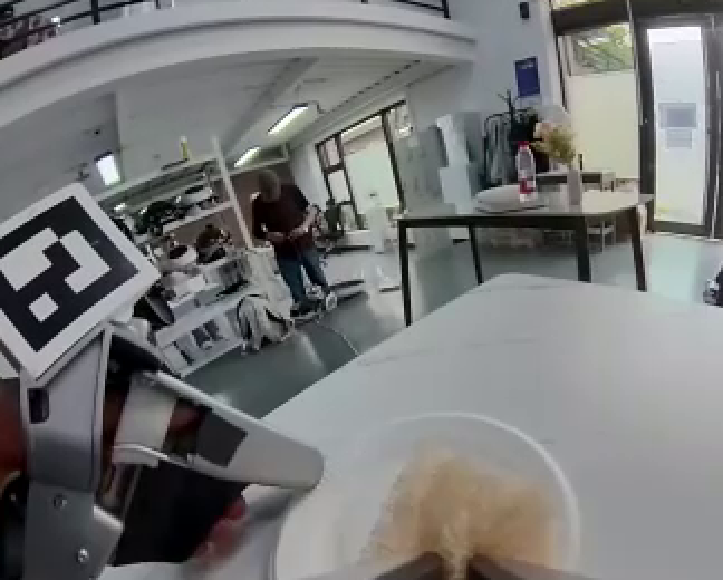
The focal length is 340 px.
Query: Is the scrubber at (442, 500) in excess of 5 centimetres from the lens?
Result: yes
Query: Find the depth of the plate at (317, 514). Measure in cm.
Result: It's about 15.7 centimetres away.
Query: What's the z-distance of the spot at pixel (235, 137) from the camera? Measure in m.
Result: The spot at pixel (235, 137) sits about 5.856 metres away.
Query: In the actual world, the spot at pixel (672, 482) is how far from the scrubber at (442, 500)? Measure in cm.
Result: Approximately 13.0 centimetres.
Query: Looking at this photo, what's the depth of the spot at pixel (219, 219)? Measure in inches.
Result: Maybe 148.1 inches.
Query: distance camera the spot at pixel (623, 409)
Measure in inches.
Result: Approximately 6.3 inches.
